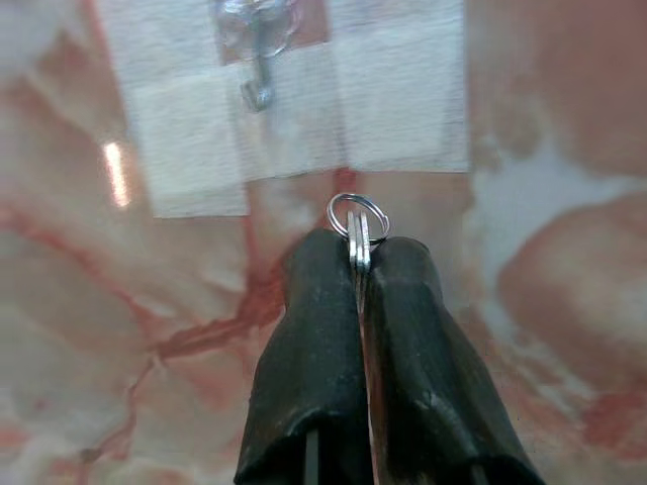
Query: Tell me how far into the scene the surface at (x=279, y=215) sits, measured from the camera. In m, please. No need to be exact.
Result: Approximately 0.12 m.
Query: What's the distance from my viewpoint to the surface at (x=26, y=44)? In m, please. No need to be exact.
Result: It's 0.11 m away.
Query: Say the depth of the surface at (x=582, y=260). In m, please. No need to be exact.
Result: 0.11 m from the camera.
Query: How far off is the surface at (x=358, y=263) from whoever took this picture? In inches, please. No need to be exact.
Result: It's 4 in away.
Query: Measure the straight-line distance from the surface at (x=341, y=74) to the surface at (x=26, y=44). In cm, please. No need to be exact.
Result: It comes to 8 cm.
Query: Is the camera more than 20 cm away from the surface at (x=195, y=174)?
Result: no
